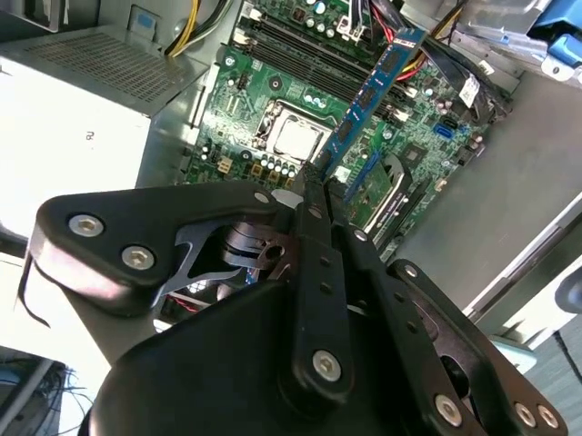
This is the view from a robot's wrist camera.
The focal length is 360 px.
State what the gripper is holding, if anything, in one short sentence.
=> The gripper is holding a long, thin blue circuit board that looks like a memory module.
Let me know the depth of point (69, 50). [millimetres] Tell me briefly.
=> Estimated at 219 mm.
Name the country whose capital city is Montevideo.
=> Uruguay
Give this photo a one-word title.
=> Motherboard
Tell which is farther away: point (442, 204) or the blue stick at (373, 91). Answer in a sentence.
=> That's point (442, 204).
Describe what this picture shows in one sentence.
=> A black robotic gripper holds a blue memory stick over a green circuit board inside an open metal computer case.
